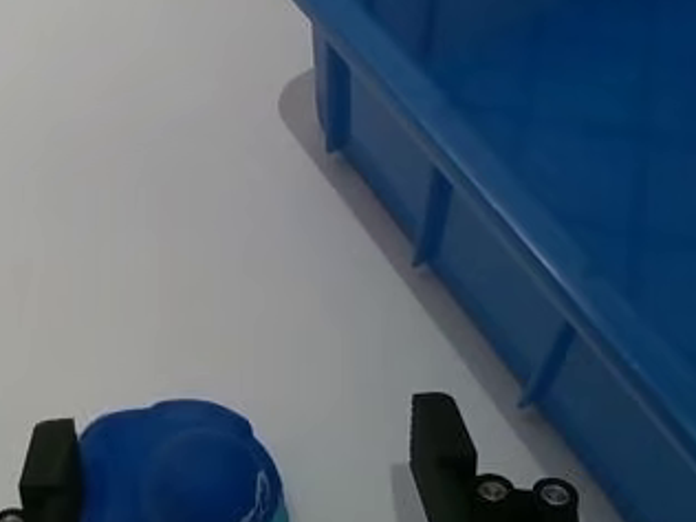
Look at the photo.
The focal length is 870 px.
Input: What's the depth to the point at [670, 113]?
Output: ~27 cm
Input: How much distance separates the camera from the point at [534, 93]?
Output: ~27 cm
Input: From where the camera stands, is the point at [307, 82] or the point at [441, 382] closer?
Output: the point at [441, 382]
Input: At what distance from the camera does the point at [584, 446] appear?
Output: ~21 cm
